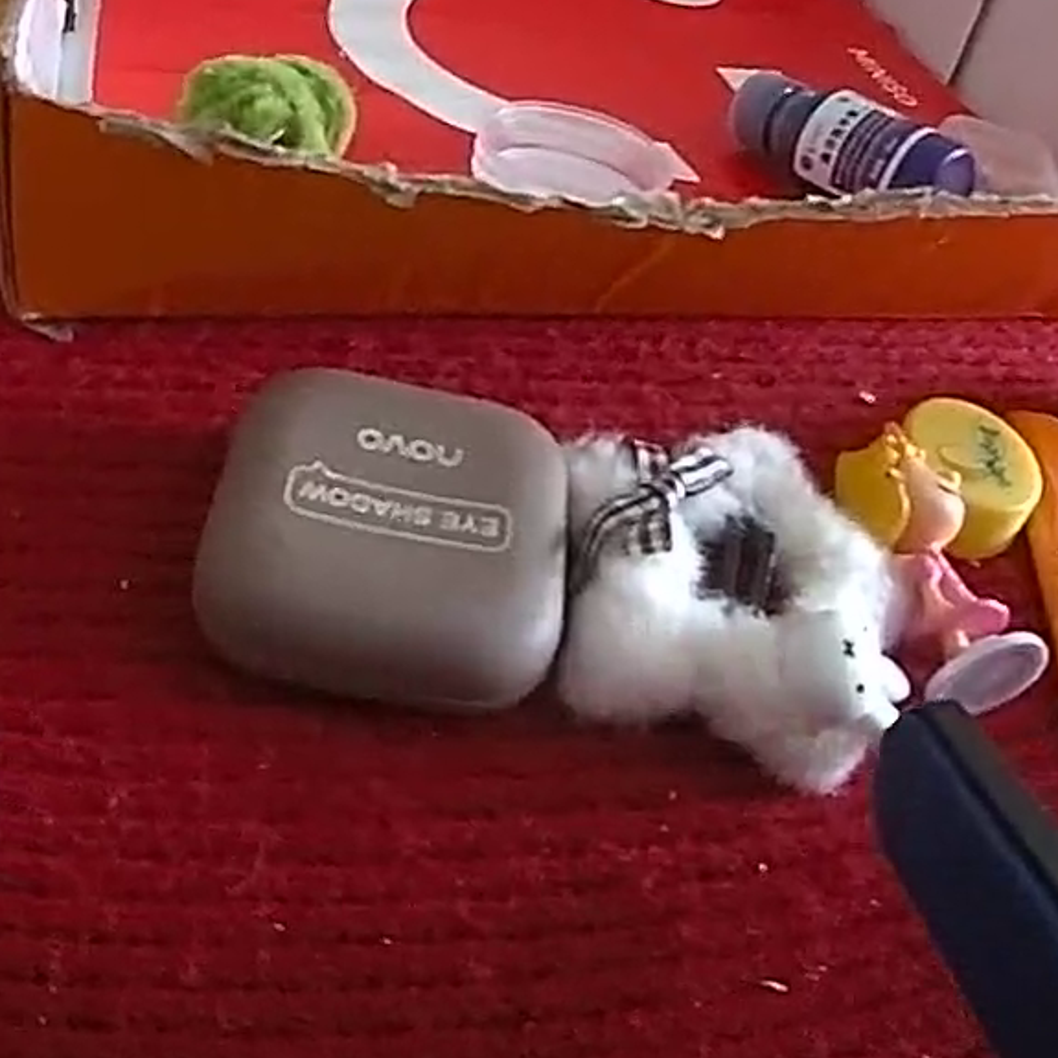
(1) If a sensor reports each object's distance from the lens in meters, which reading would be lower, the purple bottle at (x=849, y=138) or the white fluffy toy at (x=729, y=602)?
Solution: The white fluffy toy
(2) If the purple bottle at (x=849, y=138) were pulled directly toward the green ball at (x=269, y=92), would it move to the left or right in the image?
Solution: Left
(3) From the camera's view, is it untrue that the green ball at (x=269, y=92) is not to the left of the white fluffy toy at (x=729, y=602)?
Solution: Yes
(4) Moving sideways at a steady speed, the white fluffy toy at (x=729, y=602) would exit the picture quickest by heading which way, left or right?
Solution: Right
